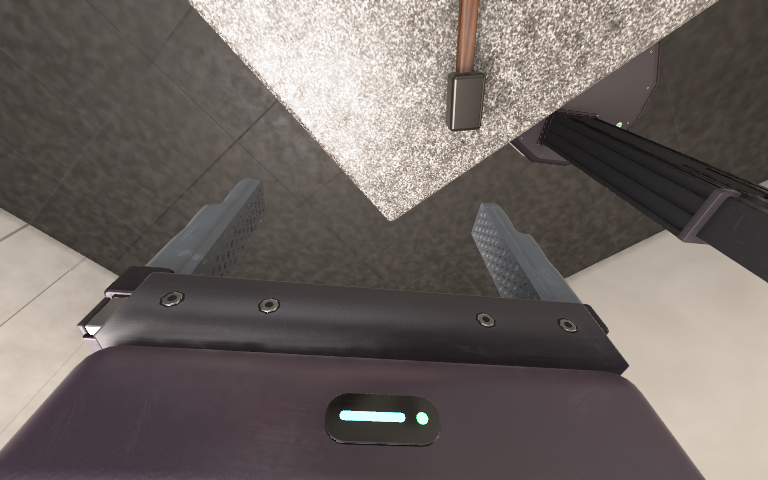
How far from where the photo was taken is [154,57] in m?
1.20

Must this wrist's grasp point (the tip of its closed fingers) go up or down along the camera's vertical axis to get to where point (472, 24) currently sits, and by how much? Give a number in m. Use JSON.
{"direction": "up", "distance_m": 0.354}

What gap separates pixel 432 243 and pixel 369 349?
67.02 inches

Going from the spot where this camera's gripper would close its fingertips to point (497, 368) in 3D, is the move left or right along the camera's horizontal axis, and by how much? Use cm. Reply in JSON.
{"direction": "right", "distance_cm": 2.9}

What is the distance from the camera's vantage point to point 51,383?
1366 mm

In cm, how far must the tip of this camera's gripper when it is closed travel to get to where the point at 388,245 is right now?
158.1

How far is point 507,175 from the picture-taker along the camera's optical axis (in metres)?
1.52

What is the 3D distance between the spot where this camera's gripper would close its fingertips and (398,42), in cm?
53.6

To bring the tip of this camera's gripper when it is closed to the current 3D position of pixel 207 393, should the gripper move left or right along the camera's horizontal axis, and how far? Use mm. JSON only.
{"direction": "left", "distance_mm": 24}

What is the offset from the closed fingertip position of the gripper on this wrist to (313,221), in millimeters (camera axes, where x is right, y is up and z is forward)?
(-368, 81, 1477)

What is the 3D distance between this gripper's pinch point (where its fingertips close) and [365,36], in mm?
535

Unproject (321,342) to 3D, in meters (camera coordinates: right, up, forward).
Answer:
(-0.013, -0.021, 0.063)

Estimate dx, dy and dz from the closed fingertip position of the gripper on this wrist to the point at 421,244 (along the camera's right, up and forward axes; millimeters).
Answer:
(217, -42, 1582)

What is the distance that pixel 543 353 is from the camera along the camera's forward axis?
0.222 ft

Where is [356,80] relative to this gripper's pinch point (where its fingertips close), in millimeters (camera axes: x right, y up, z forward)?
(-48, 294, 441)

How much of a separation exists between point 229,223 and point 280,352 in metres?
0.07

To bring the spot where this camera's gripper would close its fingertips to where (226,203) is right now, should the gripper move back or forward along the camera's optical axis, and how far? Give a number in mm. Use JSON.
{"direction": "back", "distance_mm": 35}

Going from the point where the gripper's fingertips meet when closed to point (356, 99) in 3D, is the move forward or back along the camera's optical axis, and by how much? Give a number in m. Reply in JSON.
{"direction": "forward", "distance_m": 0.460}

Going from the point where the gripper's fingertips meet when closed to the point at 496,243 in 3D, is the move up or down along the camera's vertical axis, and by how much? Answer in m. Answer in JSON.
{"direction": "down", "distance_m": 0.018}

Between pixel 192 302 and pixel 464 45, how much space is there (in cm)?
62.9
